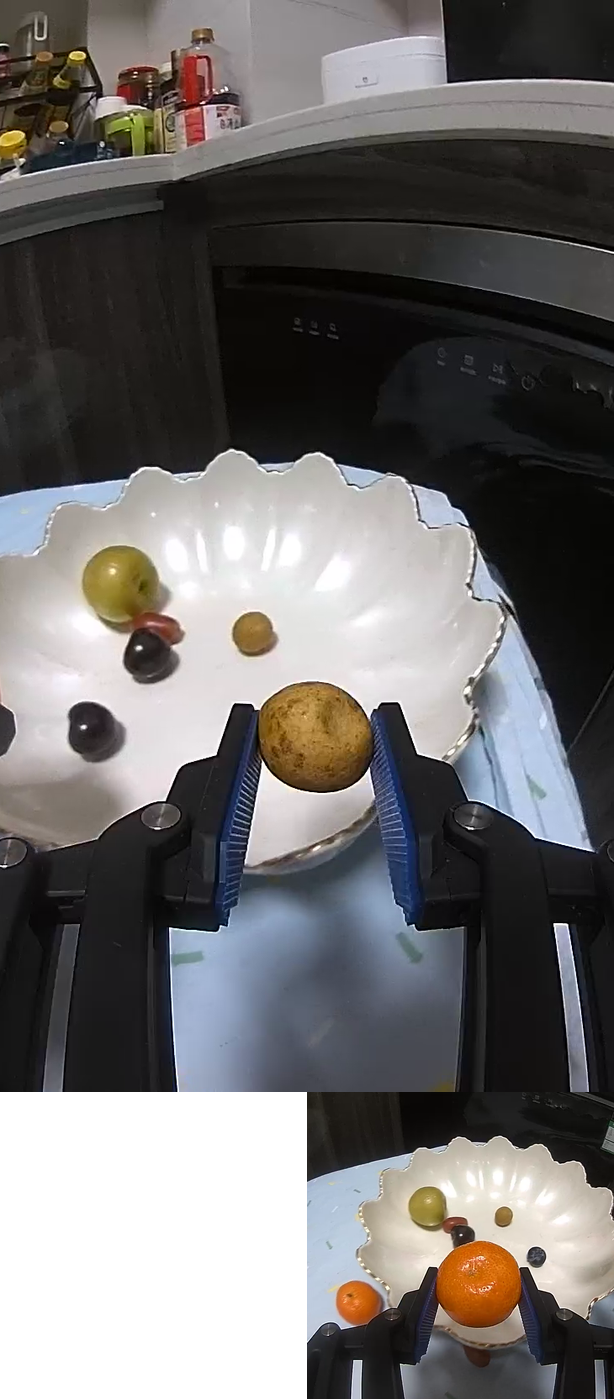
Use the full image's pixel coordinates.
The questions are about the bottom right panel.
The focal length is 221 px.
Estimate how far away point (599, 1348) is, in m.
0.06
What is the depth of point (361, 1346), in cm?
6.5
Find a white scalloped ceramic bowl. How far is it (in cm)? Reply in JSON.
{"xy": [552, 1201], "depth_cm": 29.5}
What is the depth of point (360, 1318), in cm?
17.1
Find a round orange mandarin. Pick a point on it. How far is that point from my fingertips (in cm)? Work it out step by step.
Where the fingertips would meet: pixel (475, 1274), depth ≈ 13.1 cm
Round orange mandarin: pixel (479, 1283), depth ≈ 9.4 cm
Forward = object depth - fingertip depth = 9.4 - 13.1 = -3.7 cm
Right of the fingertips ≈ 0.2 cm
Down from the fingertips ≈ -0.5 cm
Straight-line distance = √(forward² + right² + down²) = √((-3.7)² + 0.2² + (-0.5)²) = 3.7 cm
